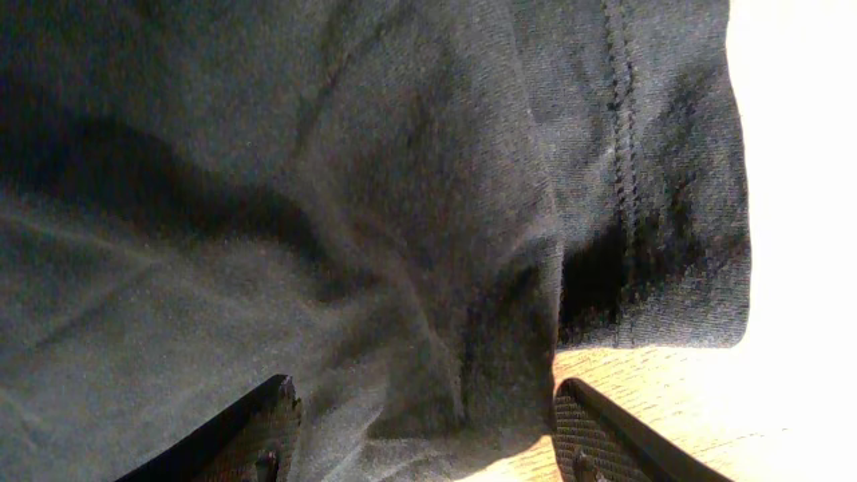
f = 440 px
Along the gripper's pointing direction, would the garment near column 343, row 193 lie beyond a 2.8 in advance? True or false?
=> false
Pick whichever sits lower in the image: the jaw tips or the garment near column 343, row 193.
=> the jaw tips
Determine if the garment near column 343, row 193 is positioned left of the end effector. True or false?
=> true
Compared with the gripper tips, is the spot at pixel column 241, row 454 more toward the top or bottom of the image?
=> bottom
